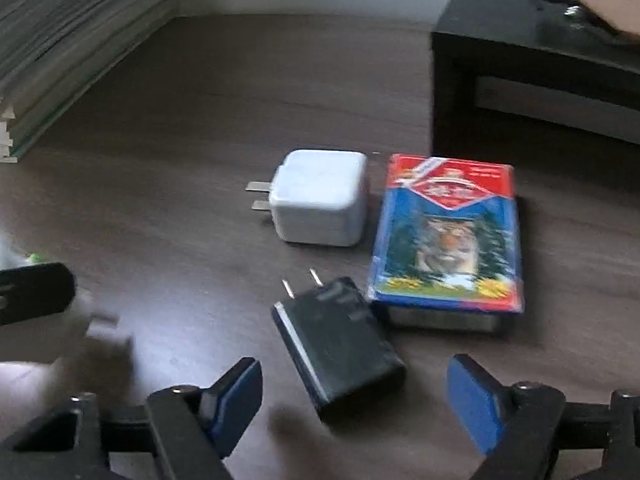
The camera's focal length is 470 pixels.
Does the white charger at [318, 204] have a width larger than 2.7 centimetres? Answer yes or no.
Answer:
yes
Does the width of the black charger at [340, 348] exceed 6.8 centimetres? Answer yes or no.
Answer:
no
To grasp the blue tiger card box at [448, 235], what opening width is needed? I need it in centimeters.
Answer:
Around 5.9 centimetres, I'd say.
Say the depth of the black monitor riser at [598, 85]. I need it in centimeters.
Answer:
Approximately 18.5 centimetres.
